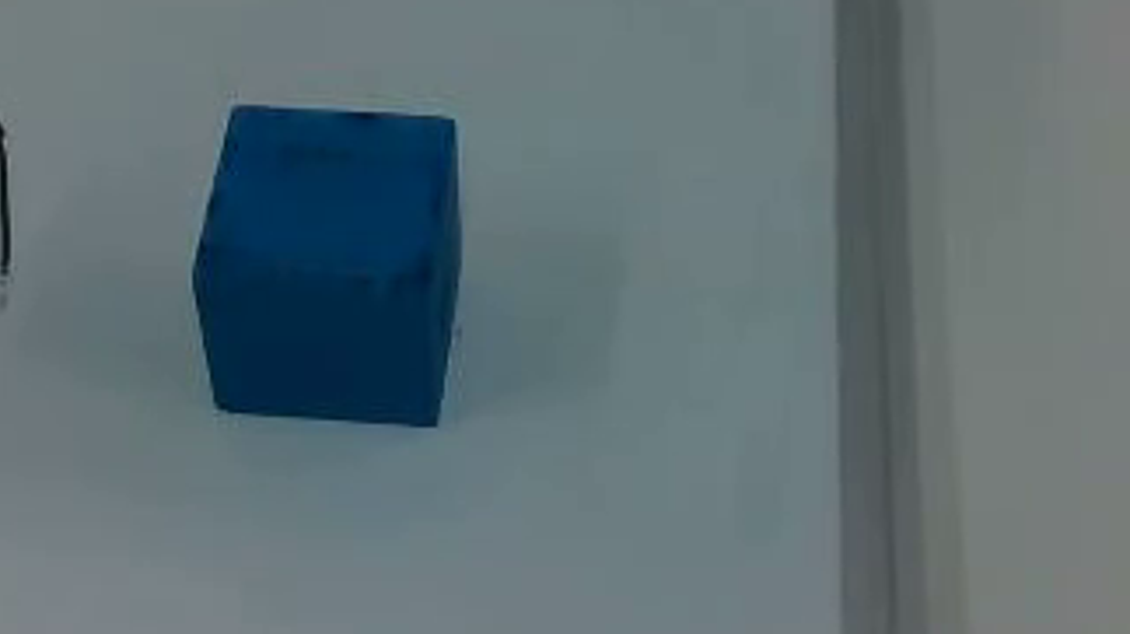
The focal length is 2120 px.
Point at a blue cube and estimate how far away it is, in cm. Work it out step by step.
Pixel: (330, 232)
Opposite edges: (315, 415), (338, 114)
Span in pixels = sqrt((338 - 315)^2 + (415 - 114)^2) = 302 px
Actual span ≈ 6.6 cm
Distance from the camera = focal length * actual span / span in pixels = 2120 * 6.6 / 302 = 46.3 cm
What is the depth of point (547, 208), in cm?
51.2
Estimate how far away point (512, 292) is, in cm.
49.5
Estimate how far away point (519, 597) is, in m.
0.442
